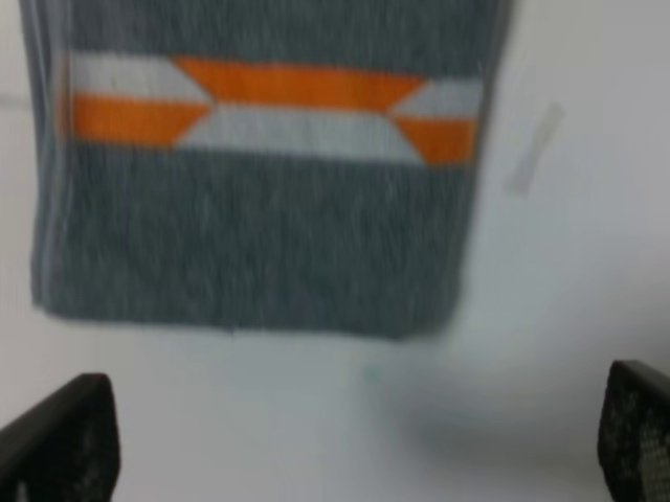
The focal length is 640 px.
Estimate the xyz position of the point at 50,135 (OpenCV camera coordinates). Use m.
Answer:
(-0.112, -0.046, 0.251)

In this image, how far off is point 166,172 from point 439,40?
0.386ft

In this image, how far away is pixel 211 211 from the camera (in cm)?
26.1

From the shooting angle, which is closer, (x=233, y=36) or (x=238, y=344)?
(x=233, y=36)

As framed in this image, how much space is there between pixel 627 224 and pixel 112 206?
0.217 m

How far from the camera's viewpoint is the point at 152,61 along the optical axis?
243mm

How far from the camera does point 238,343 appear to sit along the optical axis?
287mm

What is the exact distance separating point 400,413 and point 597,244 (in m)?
0.117

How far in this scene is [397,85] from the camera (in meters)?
0.247

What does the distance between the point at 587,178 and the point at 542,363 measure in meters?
0.087

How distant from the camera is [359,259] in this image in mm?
269

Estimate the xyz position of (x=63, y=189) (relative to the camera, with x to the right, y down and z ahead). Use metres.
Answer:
(-0.110, -0.025, 0.258)

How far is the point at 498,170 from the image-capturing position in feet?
0.884

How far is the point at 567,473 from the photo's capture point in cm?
31.3

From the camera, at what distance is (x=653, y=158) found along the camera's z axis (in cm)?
27.0

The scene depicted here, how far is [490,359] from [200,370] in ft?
0.435

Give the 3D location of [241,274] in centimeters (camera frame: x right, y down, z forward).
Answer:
(-4.0, 1.0, 26.8)

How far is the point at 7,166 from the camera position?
10.23 inches

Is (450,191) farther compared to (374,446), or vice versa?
(374,446)

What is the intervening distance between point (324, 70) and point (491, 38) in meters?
0.066

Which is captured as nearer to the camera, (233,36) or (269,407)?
(233,36)
